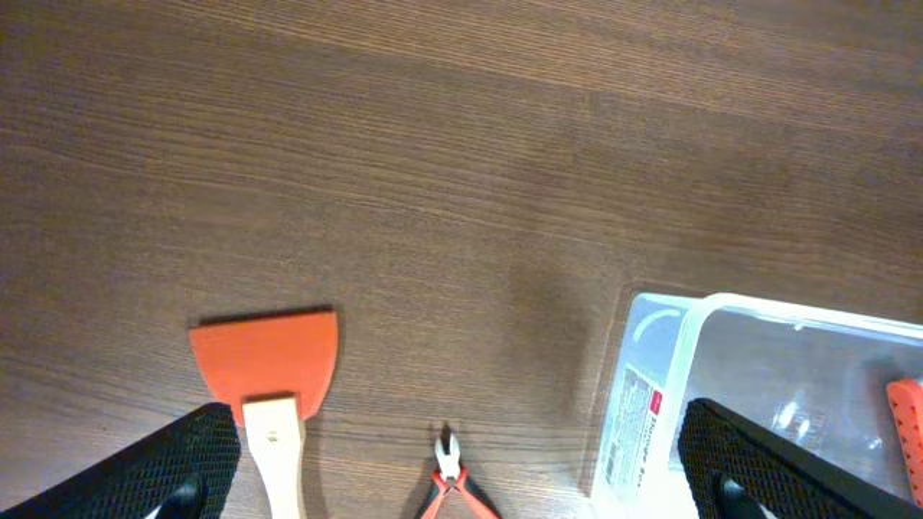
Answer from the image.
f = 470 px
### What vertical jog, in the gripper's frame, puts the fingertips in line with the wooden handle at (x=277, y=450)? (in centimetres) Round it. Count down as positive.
18

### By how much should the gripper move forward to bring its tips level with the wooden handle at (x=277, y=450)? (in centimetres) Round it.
15

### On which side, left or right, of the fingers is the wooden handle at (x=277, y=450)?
left

